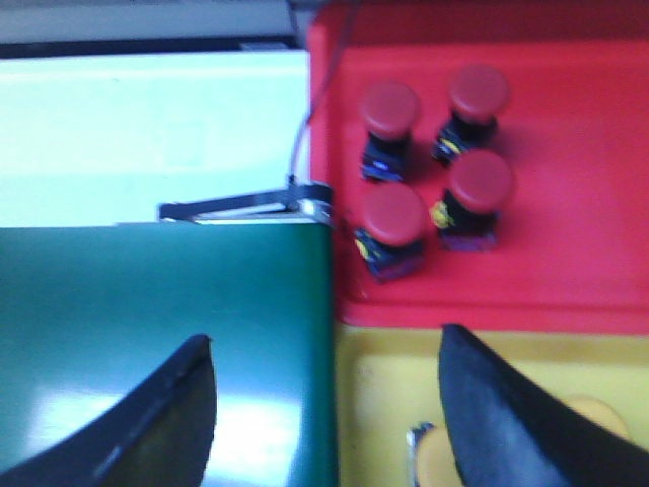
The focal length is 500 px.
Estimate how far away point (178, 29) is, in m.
0.421
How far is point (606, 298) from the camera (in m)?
0.333
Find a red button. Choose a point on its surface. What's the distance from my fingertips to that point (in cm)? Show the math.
Where the fingertips would meet: pixel (334, 369), depth ≈ 11.7 cm
Red button: pixel (392, 212), depth ≈ 28.2 cm
Forward = object depth − fingertip depth = 28.2 − 11.7 = 16.5 cm
Right of the fingertips ≈ 3.7 cm
Down from the fingertips ≈ -4.3 cm
Distance = √(forward² + right² + down²) = √(16.5² + 3.7² + (-4.3)²) = 17.4 cm
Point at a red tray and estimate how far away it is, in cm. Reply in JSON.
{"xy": [566, 269], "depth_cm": 34.2}
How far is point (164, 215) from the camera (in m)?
0.309
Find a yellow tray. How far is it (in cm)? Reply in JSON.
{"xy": [388, 391], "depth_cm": 32.1}
